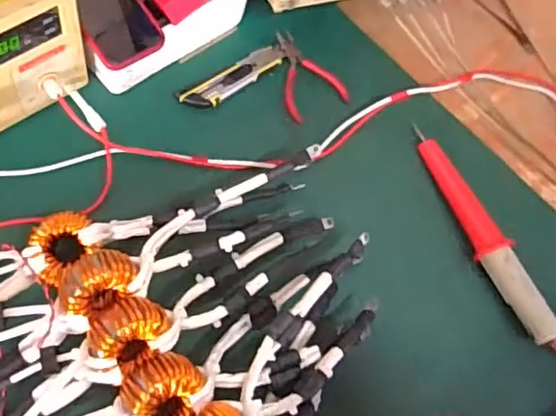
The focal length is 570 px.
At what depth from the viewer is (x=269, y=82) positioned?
0.71 m

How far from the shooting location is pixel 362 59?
29.99 inches

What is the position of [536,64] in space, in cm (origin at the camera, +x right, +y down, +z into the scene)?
(32.9, -19.4, 81.4)

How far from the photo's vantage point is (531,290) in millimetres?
632

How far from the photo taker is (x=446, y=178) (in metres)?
0.69

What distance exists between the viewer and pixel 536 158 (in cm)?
74.8

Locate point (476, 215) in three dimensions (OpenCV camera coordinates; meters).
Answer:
(0.208, 0.006, 0.672)

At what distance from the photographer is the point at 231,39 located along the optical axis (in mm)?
735

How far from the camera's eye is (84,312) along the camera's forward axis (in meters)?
0.49

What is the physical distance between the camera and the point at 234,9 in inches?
27.77

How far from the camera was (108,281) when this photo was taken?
0.49m

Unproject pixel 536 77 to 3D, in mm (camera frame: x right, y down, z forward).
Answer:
(314, -168, 777)
